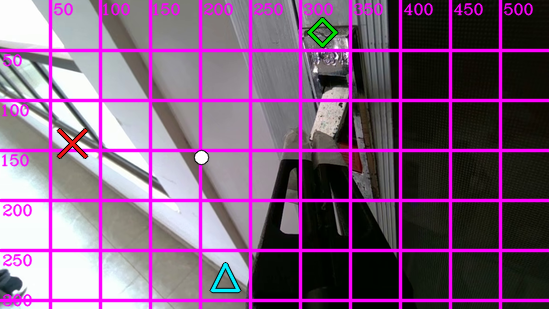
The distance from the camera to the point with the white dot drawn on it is 0.89 m.
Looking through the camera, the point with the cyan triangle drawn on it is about 1.72 m away.
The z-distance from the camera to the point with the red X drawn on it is 2.46 m.
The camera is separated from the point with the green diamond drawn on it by 0.12 m.
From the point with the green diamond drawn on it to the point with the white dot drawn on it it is 0.80 m.
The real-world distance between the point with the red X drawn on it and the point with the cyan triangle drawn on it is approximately 1.70 m.
